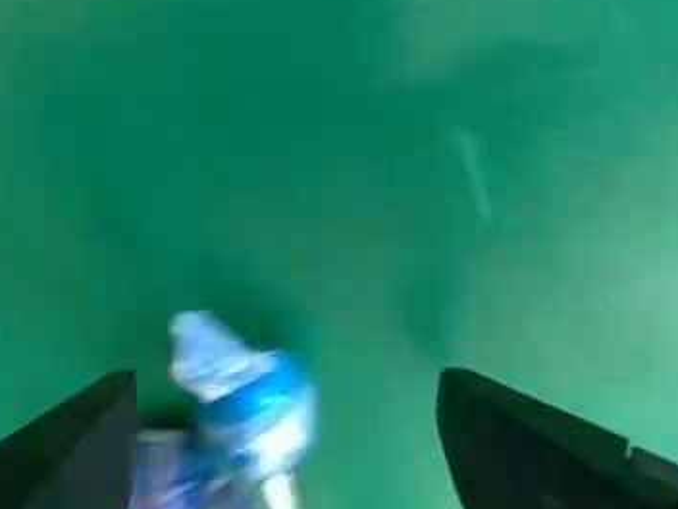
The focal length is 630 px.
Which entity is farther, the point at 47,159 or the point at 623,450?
the point at 47,159

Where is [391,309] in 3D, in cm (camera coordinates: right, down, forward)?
(0.9, 1.0, 11.9)

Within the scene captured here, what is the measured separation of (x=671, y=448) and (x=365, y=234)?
0.275 feet

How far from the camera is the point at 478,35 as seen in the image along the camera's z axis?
97 millimetres

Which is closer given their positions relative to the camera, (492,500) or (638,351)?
(492,500)

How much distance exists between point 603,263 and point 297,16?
6.8 centimetres

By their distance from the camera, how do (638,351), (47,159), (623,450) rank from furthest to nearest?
(638,351) > (47,159) > (623,450)

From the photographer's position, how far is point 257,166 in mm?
104

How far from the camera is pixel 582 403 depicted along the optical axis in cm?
13.4

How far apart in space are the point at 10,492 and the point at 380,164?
0.238ft

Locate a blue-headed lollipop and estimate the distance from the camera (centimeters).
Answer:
[239, 430], 11.2 centimeters

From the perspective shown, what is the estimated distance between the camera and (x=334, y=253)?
11.3cm

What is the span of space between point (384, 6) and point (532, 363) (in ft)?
0.240

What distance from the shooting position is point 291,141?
102 millimetres

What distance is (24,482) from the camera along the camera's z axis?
0.060 metres

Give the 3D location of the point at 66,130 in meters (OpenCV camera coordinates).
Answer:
(-0.045, -0.020, 0.098)

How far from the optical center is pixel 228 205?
0.350ft

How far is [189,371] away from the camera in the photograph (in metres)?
0.110
